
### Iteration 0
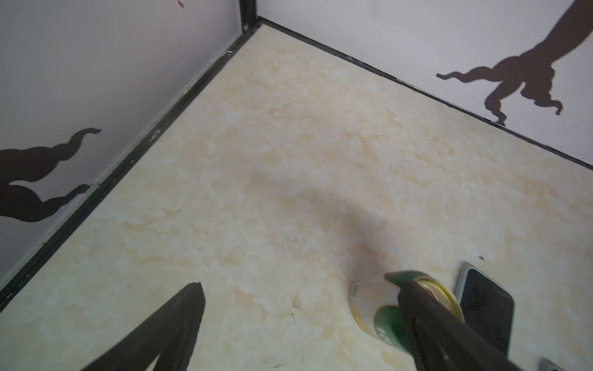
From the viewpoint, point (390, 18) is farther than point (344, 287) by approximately 146 mm.
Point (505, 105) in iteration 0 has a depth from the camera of 459 mm.

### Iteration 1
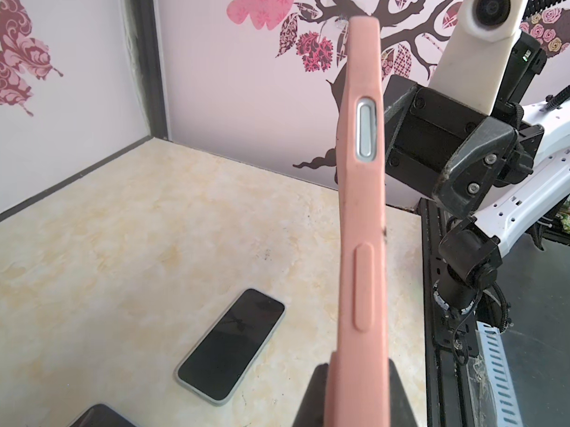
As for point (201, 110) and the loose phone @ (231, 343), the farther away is point (201, 110).
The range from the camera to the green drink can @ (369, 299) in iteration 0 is 212 mm.

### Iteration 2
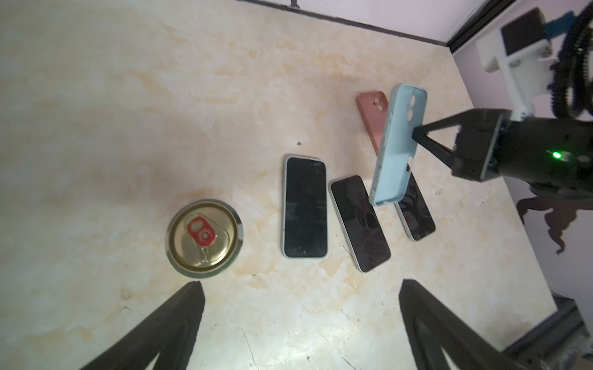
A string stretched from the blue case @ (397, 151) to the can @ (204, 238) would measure 249 mm.
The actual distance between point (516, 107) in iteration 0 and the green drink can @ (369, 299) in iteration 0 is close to 535 mm.
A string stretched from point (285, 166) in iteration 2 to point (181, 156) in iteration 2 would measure 150 mm.
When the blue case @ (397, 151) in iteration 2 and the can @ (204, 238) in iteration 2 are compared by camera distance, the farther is the blue case.
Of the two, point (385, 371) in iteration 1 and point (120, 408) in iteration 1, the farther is point (120, 408) in iteration 1.
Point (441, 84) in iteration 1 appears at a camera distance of 216 mm.
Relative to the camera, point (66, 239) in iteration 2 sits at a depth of 229 mm.
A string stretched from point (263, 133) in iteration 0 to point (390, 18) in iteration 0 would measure 346 mm.
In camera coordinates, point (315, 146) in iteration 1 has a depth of 808 mm.
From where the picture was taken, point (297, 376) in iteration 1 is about 420 mm away.
